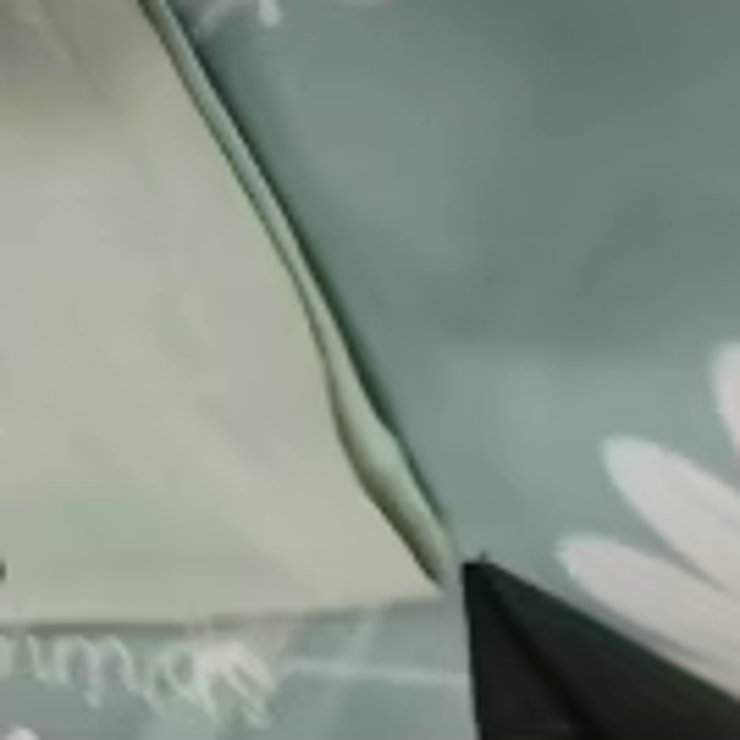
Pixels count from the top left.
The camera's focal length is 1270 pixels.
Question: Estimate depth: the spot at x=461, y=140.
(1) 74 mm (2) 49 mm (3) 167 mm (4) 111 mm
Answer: (3)

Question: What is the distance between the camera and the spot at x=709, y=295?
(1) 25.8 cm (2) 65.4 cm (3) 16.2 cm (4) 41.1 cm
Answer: (3)

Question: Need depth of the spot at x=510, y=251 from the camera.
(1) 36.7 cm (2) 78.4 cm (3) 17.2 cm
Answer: (3)

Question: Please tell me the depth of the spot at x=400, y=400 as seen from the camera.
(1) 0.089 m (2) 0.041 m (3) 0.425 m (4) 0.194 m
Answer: (4)

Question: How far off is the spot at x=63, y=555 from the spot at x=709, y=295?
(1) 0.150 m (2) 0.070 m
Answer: (1)

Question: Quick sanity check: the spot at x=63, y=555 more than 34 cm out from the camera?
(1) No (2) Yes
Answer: (1)

